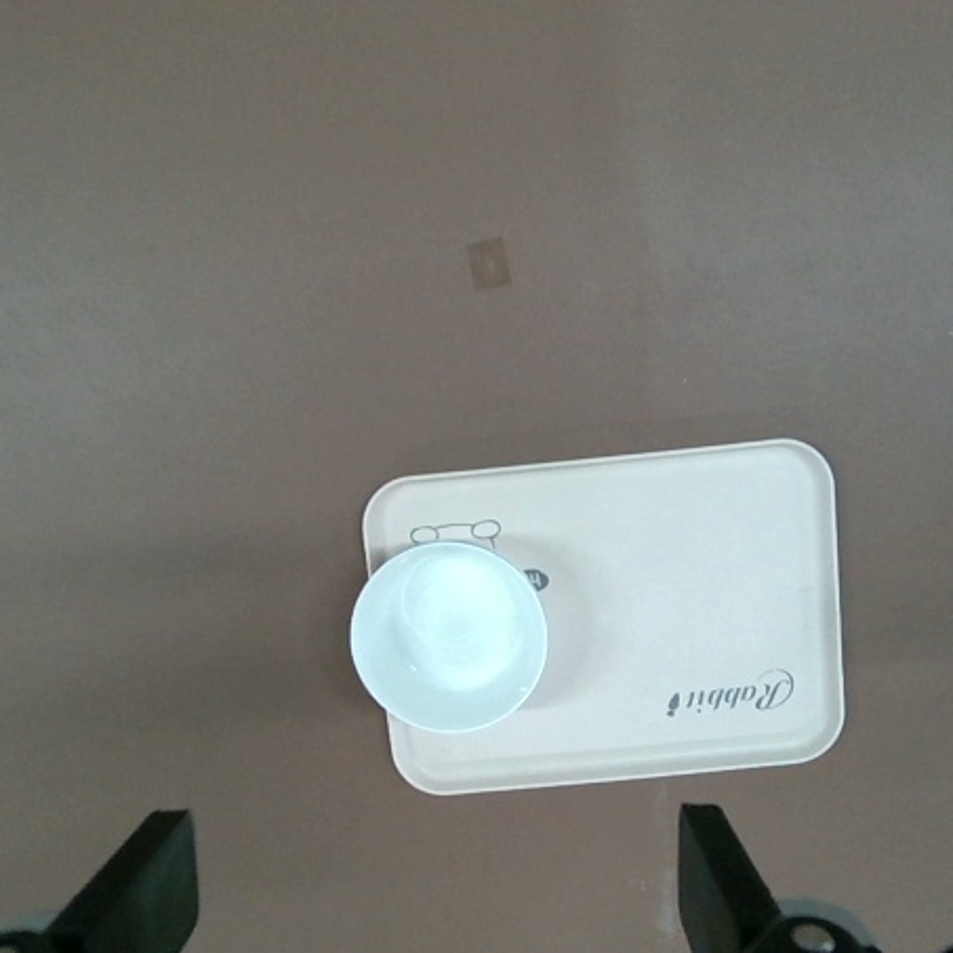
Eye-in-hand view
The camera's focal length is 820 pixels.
[INFO] the white bowl span across (cm): 12
